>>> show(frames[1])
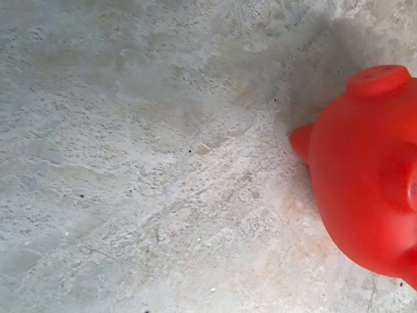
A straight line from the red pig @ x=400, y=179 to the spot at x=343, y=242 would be 5.5 centimetres long.
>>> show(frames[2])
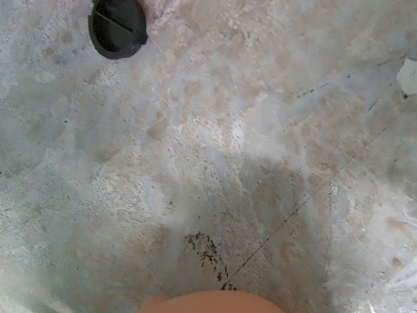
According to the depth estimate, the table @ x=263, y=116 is 16.1 centimetres from the camera.
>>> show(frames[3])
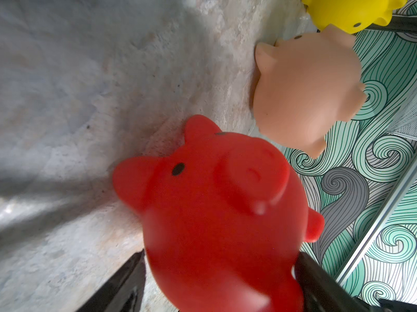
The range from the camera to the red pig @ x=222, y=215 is 7.5 centimetres.
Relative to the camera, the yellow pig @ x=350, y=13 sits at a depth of 20.9 centimetres.
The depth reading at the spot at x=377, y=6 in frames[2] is 13.3 centimetres.
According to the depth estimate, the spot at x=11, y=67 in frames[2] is 24.3 centimetres from the camera.
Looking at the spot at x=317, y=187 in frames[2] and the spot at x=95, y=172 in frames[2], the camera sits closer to the spot at x=317, y=187 in frames[2].
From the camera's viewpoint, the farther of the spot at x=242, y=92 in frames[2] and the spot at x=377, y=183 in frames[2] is the spot at x=242, y=92 in frames[2].
